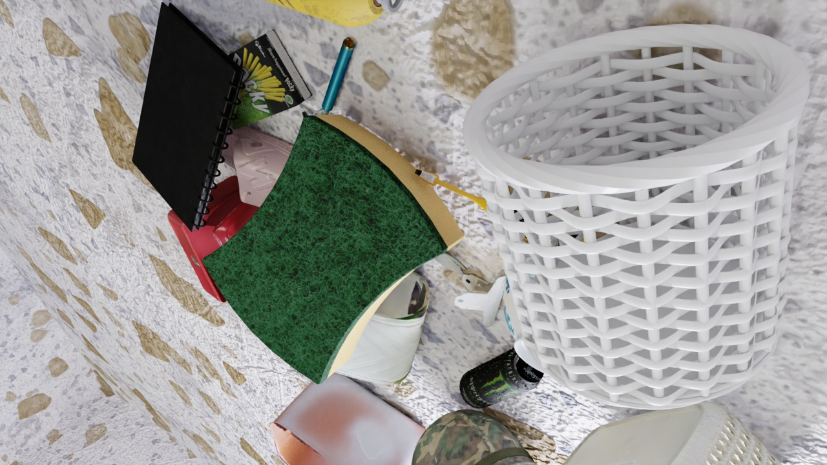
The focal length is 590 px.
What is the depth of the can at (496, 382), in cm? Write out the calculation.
Edges: (464, 400), (532, 367)
Real span across the line of sight: about 9.6 cm
Span in pixels = sqrt((532 - 464)^2 + (400 - 367)^2) = 76 px
Depth = focal length * real span / span in pixels = 590 * 9.6 / 76 = 74.5 cm
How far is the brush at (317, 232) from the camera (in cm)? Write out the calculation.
Edges: (404, 158), (246, 326)
Real span across the line of sight: about 25.4 cm
Span in pixels = sqrt((404 - 246)^2 + (326 - 158)^2) = 231 px
Depth = focal length * real span / span in pixels = 590 * 25.4 / 231 = 64.9 cm
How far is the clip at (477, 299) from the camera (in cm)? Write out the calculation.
Edges: (454, 304), (506, 280)
Real span across the line of sight: about 6.7 cm
Span in pixels = sqrt((506 - 454)^2 + (304 - 280)^2) = 57 px
Depth = focal length * real span / span in pixels = 590 * 6.7 / 57 = 69.4 cm
